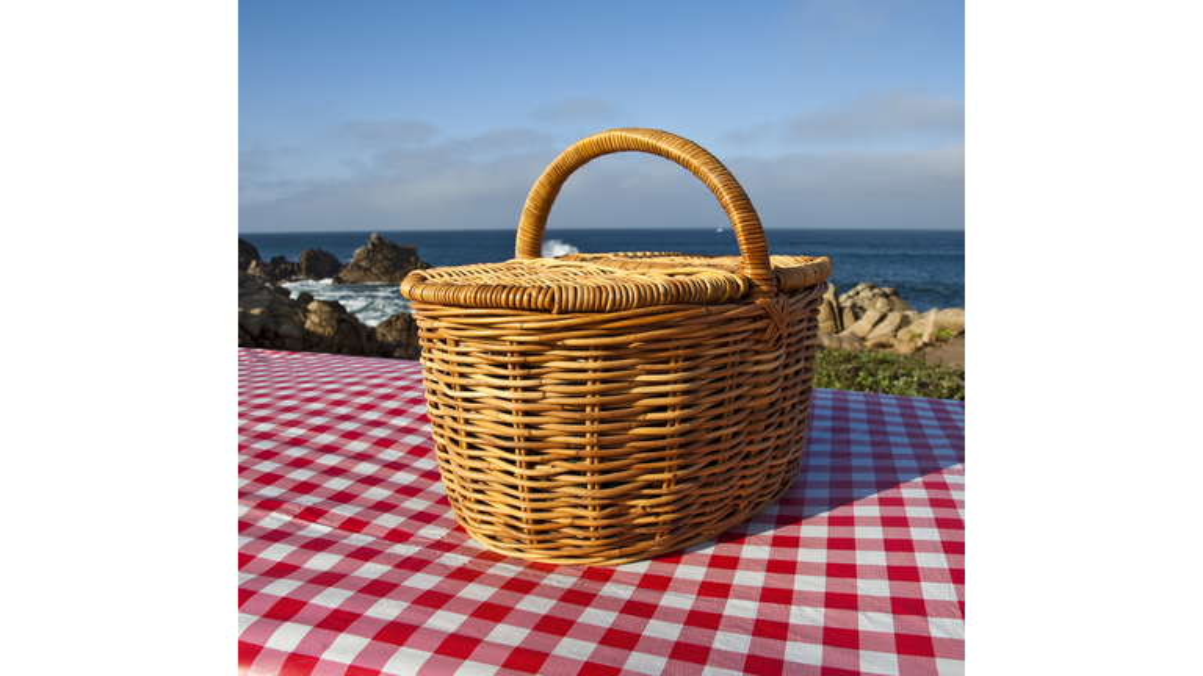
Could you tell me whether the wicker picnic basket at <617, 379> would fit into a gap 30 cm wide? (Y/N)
N
